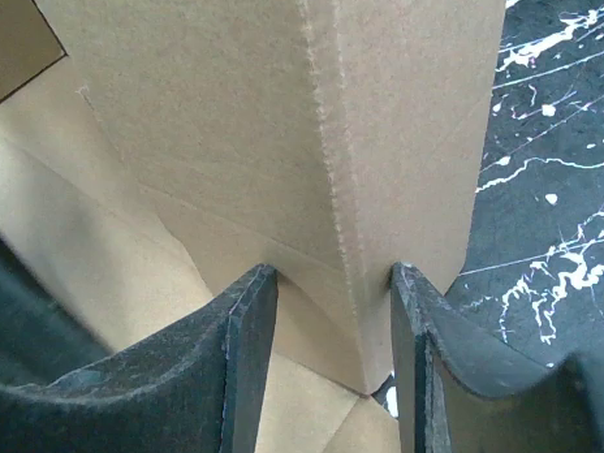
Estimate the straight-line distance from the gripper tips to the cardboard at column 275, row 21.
~8.2 centimeters
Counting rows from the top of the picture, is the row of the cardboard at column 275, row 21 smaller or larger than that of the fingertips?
smaller
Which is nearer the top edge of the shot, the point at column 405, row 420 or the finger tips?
the finger tips
